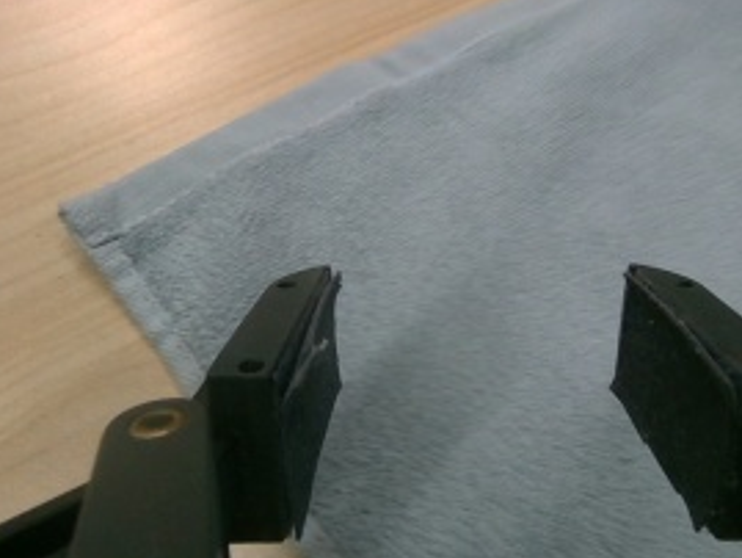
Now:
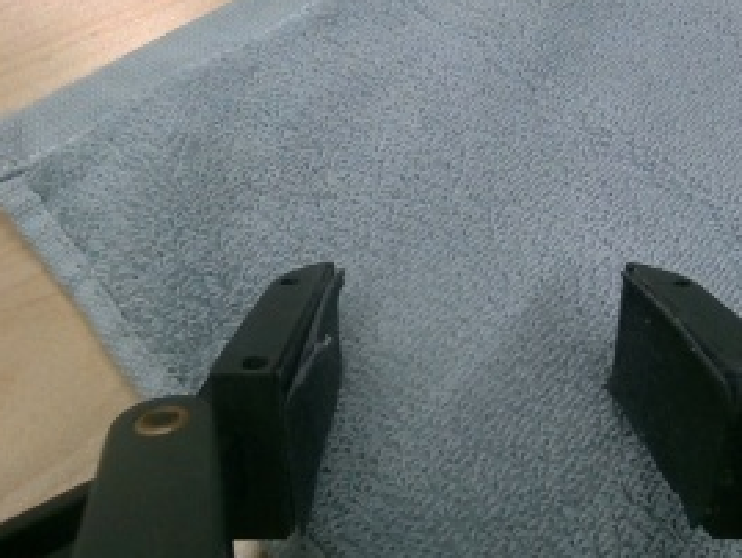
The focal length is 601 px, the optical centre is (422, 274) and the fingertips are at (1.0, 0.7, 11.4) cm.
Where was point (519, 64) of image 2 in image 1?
[534, 169]
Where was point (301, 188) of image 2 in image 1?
[349, 267]
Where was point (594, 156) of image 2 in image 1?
[592, 255]
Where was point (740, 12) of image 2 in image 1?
[720, 130]
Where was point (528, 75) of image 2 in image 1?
[540, 179]
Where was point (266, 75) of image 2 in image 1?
[320, 163]
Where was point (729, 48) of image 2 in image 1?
[709, 163]
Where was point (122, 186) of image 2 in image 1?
[201, 255]
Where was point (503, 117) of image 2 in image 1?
[518, 216]
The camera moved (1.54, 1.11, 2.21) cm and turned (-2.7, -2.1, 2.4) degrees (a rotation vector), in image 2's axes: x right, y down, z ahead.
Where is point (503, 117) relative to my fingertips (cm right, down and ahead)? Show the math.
In image 1: (518, 216)
Lens distortion: small
Without the rotation = (518, 216) rotated by (2.7, 2.1, -2.4) degrees = (538, 182)
Parallax in y = 182 − 117 = 65 px
Pixels from centre = 182 − 274 = -92 px
Depth = (focal length × move down − pixels from centre × move ahead) ÷ parallax = (601 × 1.11 − (-92) × 2.21) ÷ 65 = (667.11 − (-203.32)) ÷ 65 = 870.43 ÷ 65 = 13.4 cm
Right of the camera = (x − centre x) × depth ÷ focal length = (503 − 422) × 13.4 ÷ 601 = 1.8 cm
Down from the camera = (y − centre y) × depth ÷ focal length = (117 − 274) × 13.4 ÷ 601 = -3.5 cm
From the fingertips = (right, down, depth) − fingertips = (1.8, -3.5, 13.4) − (1.0, 0.7, 11.4) = (0.8, -4.2, 2.0) cm
Between the fingers? no
